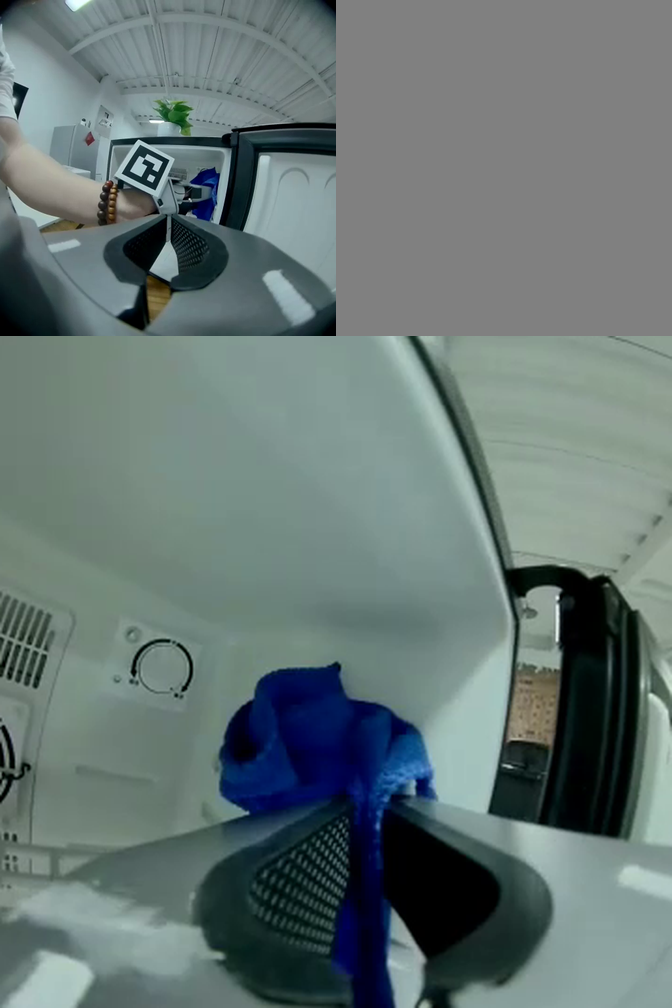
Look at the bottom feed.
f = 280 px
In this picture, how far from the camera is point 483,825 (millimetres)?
74 millimetres.

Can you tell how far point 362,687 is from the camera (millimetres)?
143 millimetres.

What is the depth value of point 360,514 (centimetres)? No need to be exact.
6 centimetres.

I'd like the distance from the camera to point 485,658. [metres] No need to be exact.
0.11 metres.

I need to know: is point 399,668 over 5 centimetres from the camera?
Yes.

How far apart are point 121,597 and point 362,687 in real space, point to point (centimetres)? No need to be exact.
17 centimetres.

